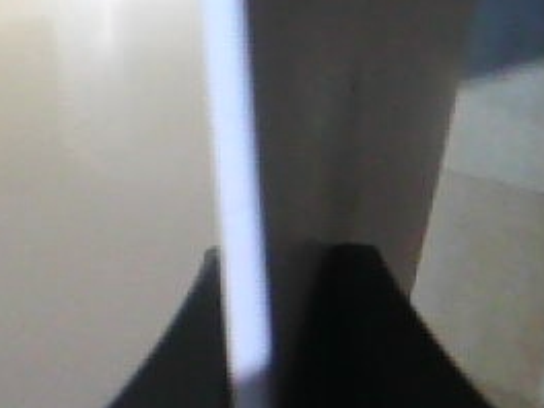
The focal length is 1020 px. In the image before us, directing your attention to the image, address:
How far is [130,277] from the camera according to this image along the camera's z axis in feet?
1.096

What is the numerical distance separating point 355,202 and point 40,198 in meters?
0.252

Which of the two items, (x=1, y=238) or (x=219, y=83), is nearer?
(x=219, y=83)

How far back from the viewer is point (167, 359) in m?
0.093

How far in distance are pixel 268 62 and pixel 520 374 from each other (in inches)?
25.29

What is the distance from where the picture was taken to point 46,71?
1.517 ft

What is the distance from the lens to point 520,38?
602 millimetres

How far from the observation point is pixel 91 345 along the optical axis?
0.951 ft

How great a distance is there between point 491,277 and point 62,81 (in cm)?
32.7

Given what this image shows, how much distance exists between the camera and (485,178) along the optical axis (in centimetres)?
64.3

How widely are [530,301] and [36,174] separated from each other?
0.385 metres

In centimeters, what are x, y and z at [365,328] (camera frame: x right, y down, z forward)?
(0.9, 1.1, 9.7)

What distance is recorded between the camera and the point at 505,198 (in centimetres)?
64.4

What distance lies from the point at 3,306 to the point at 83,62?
20.6cm

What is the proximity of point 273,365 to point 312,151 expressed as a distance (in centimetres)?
3.4

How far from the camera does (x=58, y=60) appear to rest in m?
0.475

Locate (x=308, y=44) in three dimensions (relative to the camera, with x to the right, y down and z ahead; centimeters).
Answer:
(0.4, -1.9, 12.1)

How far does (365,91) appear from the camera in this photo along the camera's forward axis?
161 millimetres

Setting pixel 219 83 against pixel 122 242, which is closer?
pixel 219 83

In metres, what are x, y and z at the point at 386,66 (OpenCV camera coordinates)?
(0.020, -0.024, 0.179)
